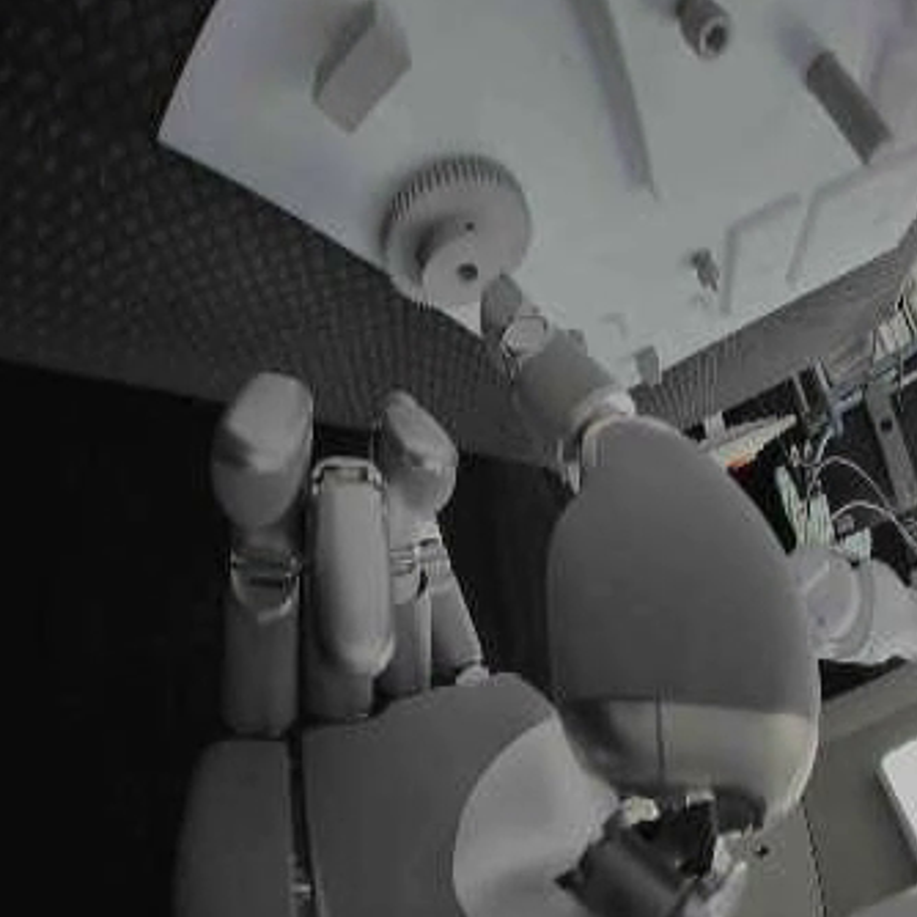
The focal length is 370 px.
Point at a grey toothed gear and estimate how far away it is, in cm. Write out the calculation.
Position in the image: (457, 226)
Edge pixels: (393, 282), (514, 179)
Span in pixels = sqrt((514 - 393)^2 + (282 - 179)^2) = 159 px
Real span: about 5.7 cm
Depth = focal length * real span / span in pixels = 370 * 5.7 / 159 = 13.3 cm
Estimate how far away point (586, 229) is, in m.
0.160
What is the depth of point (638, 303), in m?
0.230
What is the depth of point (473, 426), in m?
0.351
